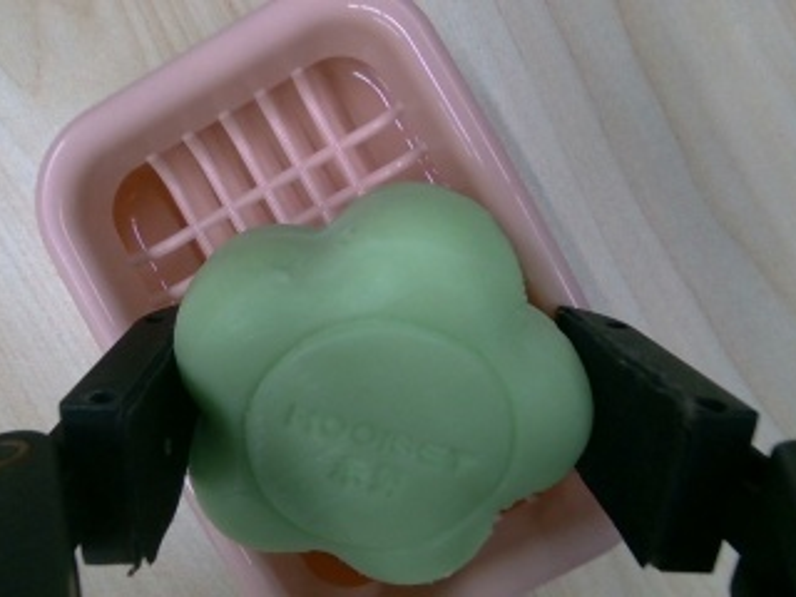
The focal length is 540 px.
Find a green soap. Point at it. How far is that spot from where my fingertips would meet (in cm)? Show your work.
Where the fingertips would meet: pixel (365, 329), depth: about 11.2 cm
Green soap: pixel (386, 379), depth: about 6.7 cm
Ahead = object depth - fingertip depth = 6.7 - 11.2 = -4.5 cm
Right of the fingertips: about -0.1 cm
Down from the fingertips: about 0.4 cm
Total distance = sqrt(ahead^2 + right^2 + down^2) = sqrt((-4.5)^2 + (-0.1)^2 + 0.4^2) = 4.5 cm
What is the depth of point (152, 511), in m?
0.074
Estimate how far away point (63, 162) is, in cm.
10.2
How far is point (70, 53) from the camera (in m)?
0.134
